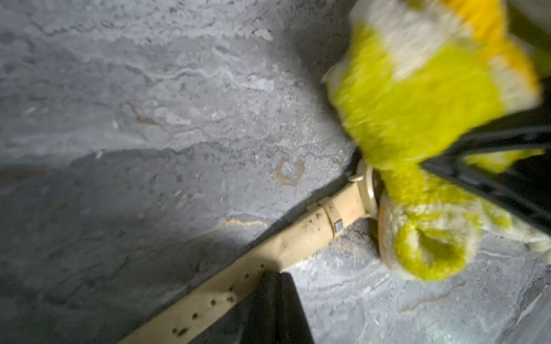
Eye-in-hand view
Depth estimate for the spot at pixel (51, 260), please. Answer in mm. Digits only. 73
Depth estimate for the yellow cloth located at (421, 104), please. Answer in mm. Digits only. 76
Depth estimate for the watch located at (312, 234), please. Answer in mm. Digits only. 105
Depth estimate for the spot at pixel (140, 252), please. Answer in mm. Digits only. 82
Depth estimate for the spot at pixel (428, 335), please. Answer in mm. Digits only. 149
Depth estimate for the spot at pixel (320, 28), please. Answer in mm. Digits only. 105
